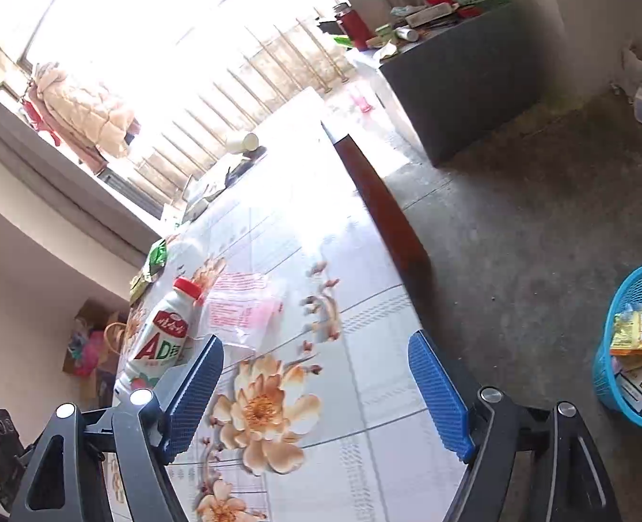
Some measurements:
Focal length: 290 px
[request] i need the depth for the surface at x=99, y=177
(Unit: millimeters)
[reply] 1389 mm
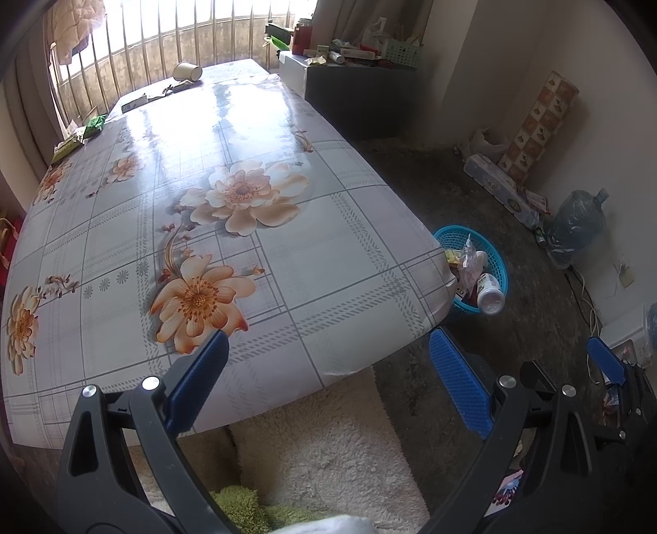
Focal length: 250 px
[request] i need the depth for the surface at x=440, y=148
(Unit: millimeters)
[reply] 1273 mm
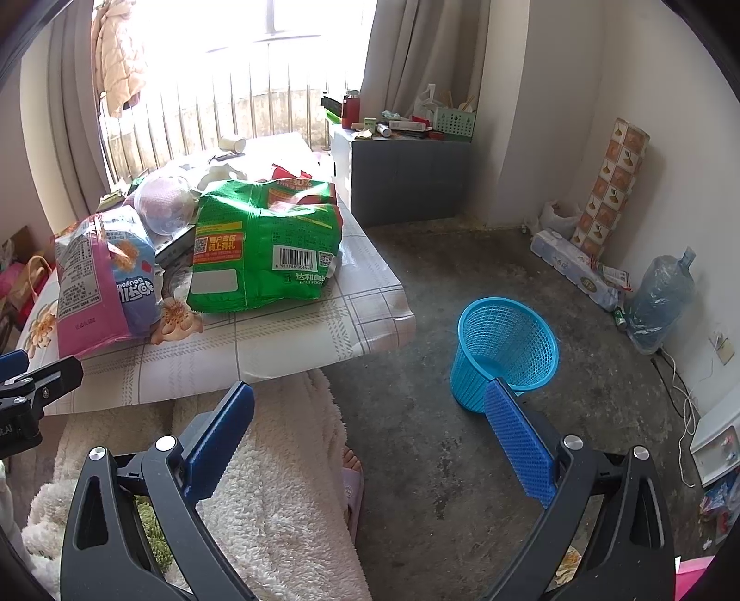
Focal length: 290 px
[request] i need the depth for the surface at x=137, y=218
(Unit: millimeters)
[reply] 248 mm
